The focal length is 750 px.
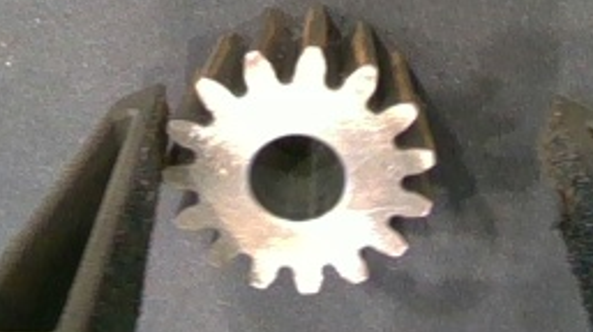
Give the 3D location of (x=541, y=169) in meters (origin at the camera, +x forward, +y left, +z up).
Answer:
(0.139, -0.045, -0.001)

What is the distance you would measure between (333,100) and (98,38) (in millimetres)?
48

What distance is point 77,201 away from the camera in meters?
0.097

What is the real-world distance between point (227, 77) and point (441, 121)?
0.144 ft

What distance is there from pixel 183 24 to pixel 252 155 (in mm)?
32

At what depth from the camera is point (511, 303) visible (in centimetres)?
15.3

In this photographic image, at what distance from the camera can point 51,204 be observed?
9.4 centimetres

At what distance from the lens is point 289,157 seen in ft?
0.408

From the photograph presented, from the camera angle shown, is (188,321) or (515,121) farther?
(188,321)

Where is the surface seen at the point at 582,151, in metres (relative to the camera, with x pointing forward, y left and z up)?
(0.107, -0.041, 0.002)

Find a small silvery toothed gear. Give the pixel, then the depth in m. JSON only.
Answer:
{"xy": [303, 176], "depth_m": 0.124}

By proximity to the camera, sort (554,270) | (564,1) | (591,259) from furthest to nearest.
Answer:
(554,270) → (564,1) → (591,259)

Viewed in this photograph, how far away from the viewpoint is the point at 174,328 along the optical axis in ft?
0.523

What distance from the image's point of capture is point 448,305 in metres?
0.154

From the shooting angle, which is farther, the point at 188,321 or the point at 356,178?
the point at 188,321

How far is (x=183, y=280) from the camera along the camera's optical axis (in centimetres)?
15.4

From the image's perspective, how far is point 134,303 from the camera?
99 mm
